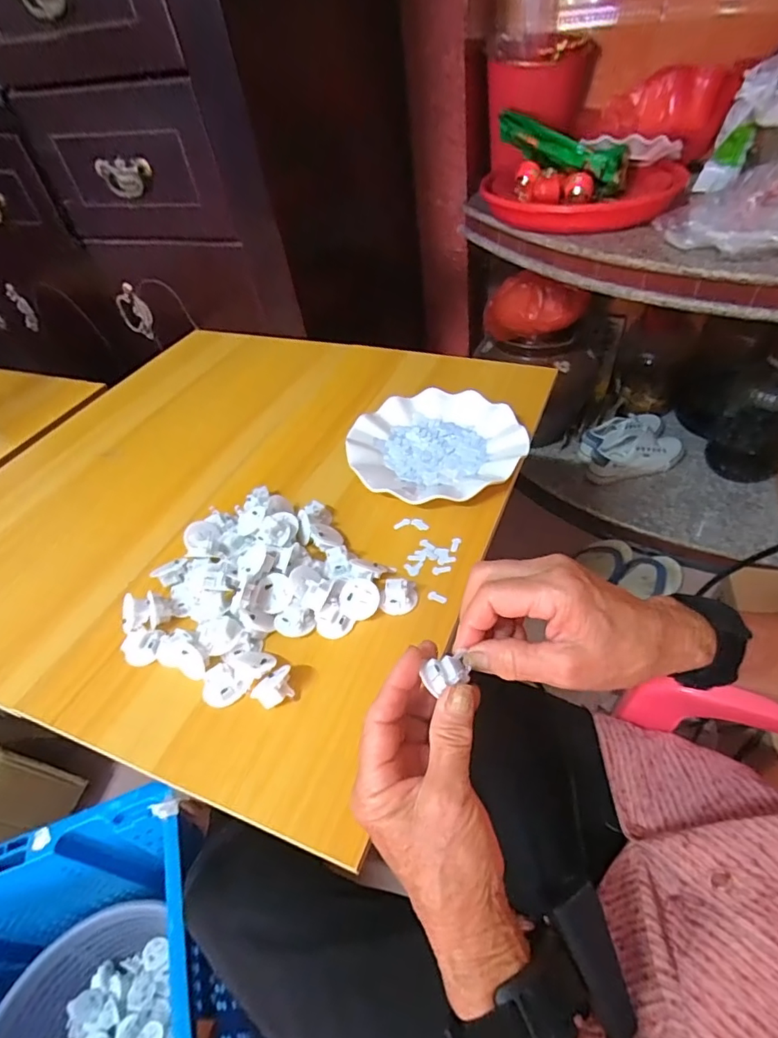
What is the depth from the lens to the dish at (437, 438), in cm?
54.7
